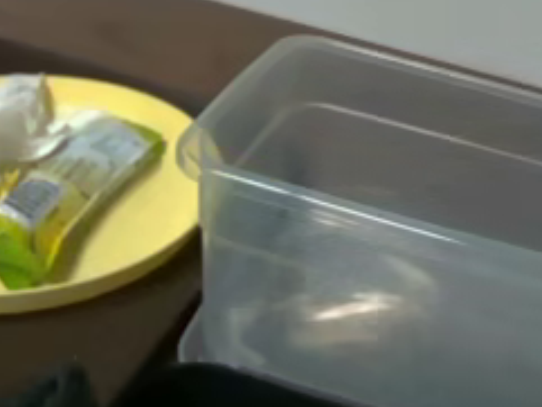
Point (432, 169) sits thirty-six centimetres from the camera.
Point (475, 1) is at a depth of fifty-six centimetres.
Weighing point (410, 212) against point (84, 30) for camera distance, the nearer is point (410, 212).
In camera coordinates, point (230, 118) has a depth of twenty-nine centimetres.
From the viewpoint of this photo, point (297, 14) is sixty-three centimetres away.
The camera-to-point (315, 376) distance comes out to thirty centimetres.
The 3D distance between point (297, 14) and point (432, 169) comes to thirty-one centimetres.
